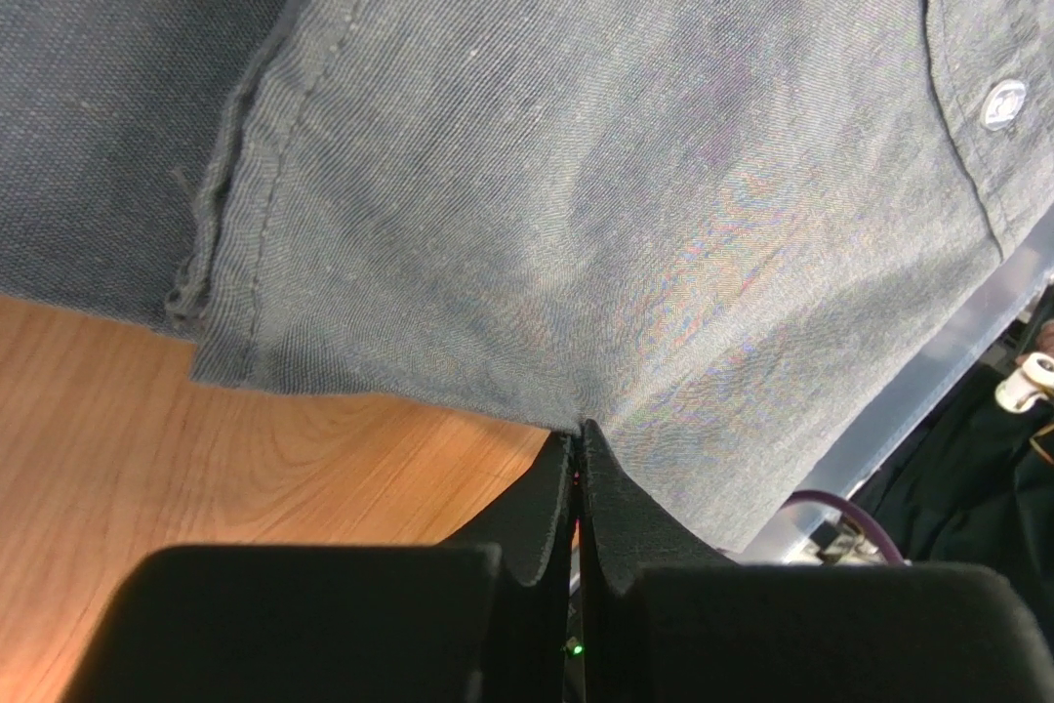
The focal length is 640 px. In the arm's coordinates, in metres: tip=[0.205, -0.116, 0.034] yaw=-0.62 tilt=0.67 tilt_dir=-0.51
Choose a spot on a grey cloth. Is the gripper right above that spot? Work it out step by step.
Grey cloth: pixel (607, 221)
Spot straight below the gripper: (541, 399)
Error right in the picture ≈ 0.022 m
Error up in the picture ≈ 0.041 m
Picture right, in the arm's axes = (cos(yaw), sin(yaw)) = (cos(-0.62), sin(-0.62)) = (0.814, -0.581)
Picture up, in the arm's axes = (-sin(yaw), cos(yaw)) = (0.581, 0.814)
Move = error right × picture right + error up × picture up = 0.022 × (0.814, -0.581) + 0.041 × (0.581, 0.814) = (0.042, 0.021) m
Goal = tip + move = (0.205, -0.116) + (0.042, 0.021) = (0.247, -0.095) m
Distance to move = √(0.042² + 0.021²) = 0.047 m
Lined up (within 0.02 m)? 0.047 ≥ 0.02, so no
